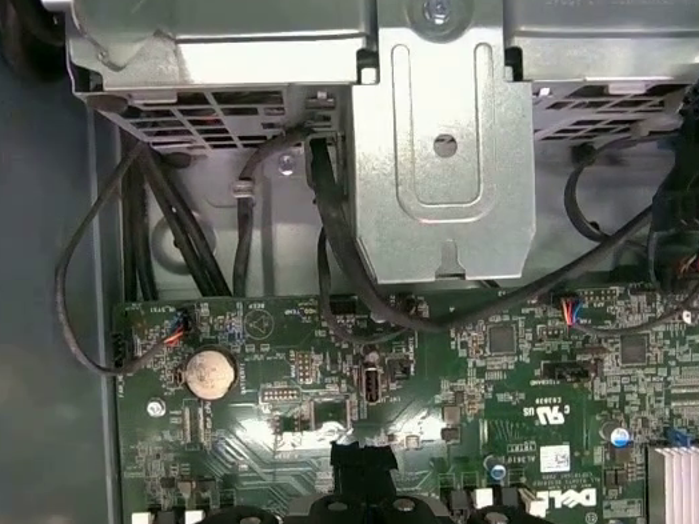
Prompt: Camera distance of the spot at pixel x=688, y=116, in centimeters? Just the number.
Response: 18.0

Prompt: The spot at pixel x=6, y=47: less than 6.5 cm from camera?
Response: No

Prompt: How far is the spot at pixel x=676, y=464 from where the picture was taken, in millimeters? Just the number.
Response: 225

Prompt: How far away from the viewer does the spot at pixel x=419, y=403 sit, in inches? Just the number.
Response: 8.9

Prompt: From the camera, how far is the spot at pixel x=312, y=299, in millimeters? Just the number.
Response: 222

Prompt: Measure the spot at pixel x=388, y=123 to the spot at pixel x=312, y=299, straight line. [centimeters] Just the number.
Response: 10.1

